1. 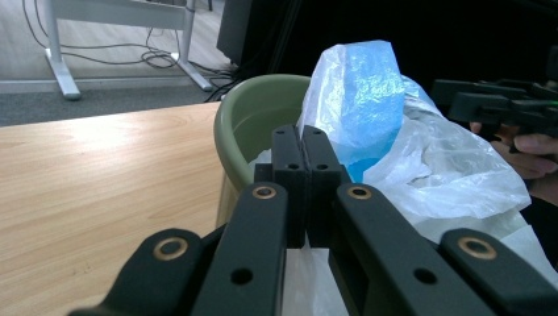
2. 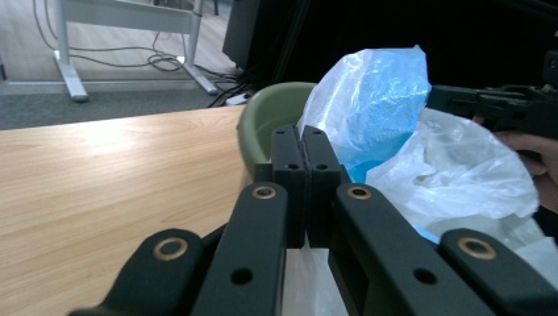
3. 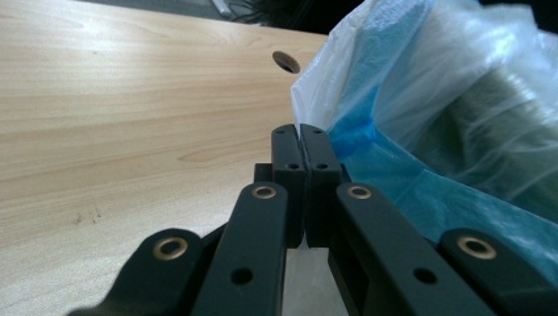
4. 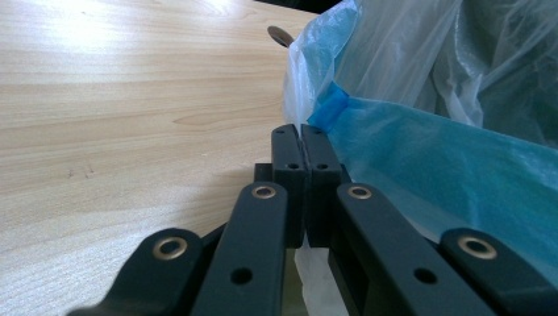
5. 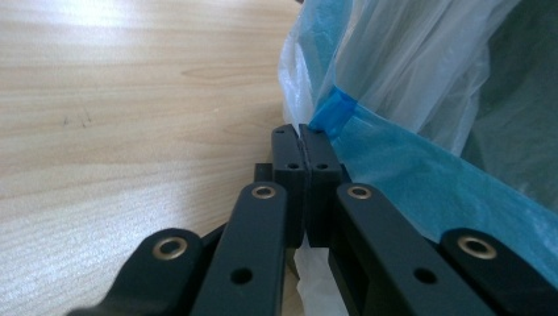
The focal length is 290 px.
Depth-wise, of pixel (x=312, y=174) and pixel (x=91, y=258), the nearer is pixel (x=312, y=174).
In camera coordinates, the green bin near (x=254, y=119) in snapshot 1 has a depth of ten inches.
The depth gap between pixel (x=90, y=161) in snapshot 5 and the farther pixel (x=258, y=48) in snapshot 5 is five inches.
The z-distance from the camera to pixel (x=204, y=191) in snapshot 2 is fifteen inches.
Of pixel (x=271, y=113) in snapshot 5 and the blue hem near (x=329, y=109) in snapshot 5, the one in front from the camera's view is the blue hem near (x=329, y=109) in snapshot 5.
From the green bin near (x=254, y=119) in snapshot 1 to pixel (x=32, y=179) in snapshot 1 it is eleven inches.
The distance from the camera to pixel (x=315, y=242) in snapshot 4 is four inches.
